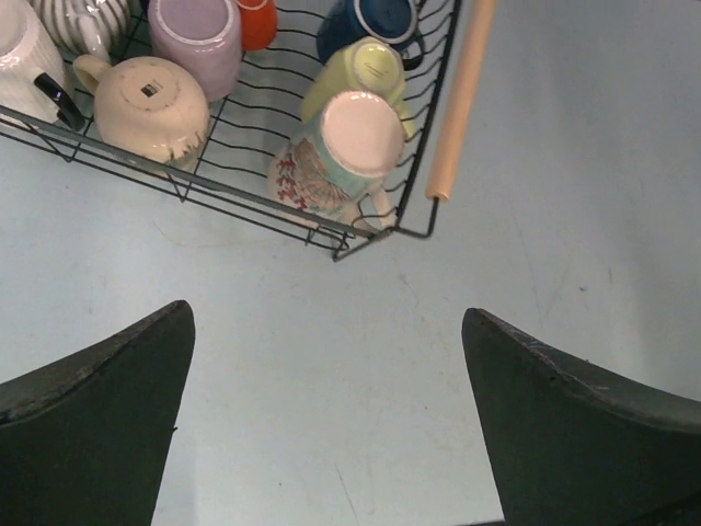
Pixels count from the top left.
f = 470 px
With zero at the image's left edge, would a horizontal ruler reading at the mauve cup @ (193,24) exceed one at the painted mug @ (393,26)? no
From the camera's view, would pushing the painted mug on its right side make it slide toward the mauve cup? yes
